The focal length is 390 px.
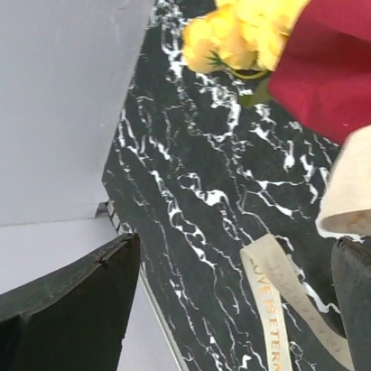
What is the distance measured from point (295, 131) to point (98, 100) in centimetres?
32.5

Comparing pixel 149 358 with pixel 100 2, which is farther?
pixel 149 358

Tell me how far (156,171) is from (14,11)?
21.8 centimetres

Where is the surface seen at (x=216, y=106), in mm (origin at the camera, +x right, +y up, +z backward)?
(30, 74, -369)

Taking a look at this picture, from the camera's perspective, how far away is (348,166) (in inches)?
4.74

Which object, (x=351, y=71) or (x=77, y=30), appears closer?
(x=351, y=71)

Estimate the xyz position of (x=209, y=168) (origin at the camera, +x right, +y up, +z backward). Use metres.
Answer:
(0.024, 0.016, -0.381)

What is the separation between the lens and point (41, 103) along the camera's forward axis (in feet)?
1.67

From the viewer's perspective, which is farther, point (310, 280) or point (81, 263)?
point (310, 280)

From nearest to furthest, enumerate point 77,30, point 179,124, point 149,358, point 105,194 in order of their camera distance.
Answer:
point 179,124, point 77,30, point 149,358, point 105,194

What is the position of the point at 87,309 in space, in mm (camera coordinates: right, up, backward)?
(-24, -32, -103)

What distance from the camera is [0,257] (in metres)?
0.58

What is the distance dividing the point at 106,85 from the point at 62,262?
26.7 cm

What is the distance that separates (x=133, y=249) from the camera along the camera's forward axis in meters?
0.14

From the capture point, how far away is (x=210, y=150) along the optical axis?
0.38 m

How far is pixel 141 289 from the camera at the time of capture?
0.52 metres

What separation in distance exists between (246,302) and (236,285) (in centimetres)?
1.8

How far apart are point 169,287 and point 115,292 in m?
0.34

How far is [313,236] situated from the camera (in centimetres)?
27.1

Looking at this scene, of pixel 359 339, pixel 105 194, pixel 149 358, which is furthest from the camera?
pixel 105 194

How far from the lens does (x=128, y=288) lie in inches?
5.42

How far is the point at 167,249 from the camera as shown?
452 millimetres

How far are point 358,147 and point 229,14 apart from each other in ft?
0.61
